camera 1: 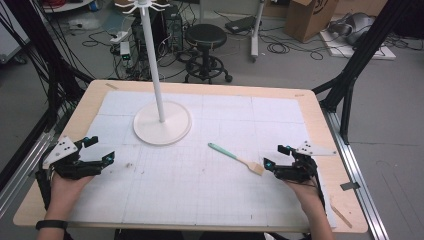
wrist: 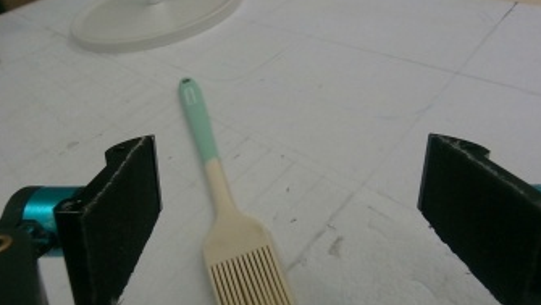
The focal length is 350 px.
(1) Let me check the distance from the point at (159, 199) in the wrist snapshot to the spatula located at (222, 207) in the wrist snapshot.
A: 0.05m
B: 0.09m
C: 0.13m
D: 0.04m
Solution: B
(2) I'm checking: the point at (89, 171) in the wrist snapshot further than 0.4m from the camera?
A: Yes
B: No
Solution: B
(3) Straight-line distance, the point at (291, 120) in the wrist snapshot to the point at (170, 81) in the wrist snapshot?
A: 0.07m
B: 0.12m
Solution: B
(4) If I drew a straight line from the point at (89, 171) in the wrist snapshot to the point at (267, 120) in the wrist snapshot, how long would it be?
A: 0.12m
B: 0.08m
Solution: A
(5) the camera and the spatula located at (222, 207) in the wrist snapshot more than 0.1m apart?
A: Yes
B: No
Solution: A
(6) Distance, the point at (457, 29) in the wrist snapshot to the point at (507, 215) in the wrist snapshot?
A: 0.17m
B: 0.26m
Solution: B
